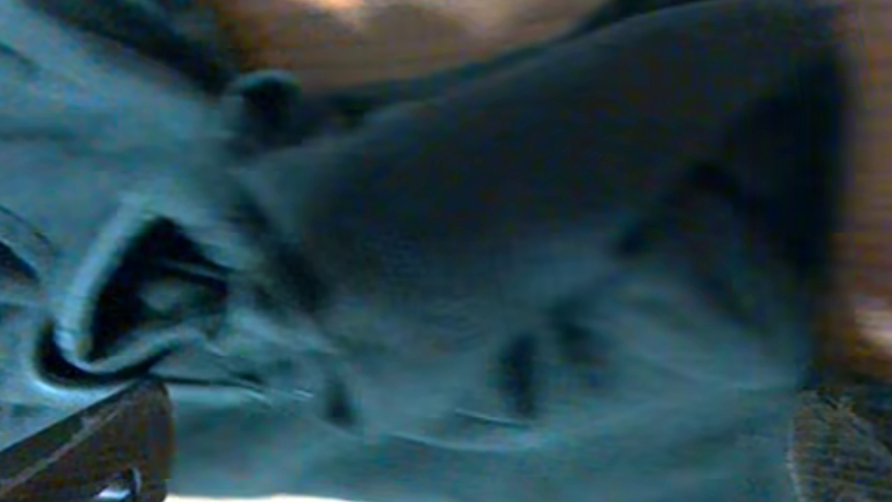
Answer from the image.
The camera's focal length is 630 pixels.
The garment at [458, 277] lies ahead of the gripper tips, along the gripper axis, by 3.8 centimeters.
